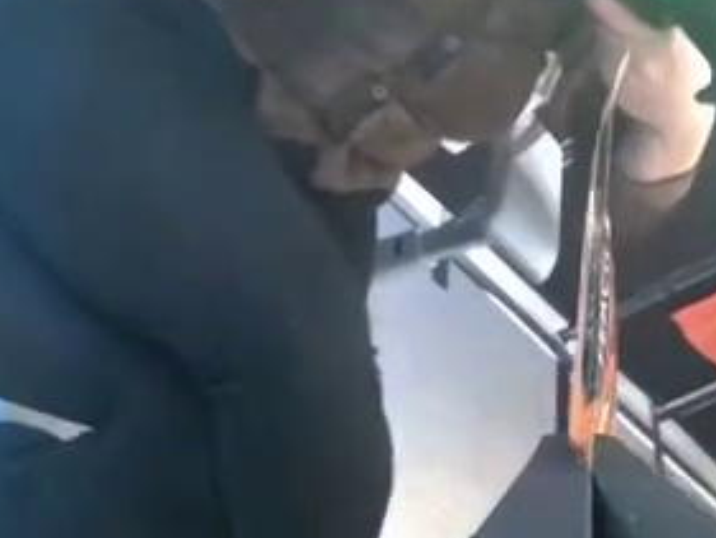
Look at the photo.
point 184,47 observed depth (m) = 0.618
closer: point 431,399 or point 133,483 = point 133,483
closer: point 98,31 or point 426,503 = point 98,31
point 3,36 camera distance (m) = 0.639
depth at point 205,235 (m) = 0.587
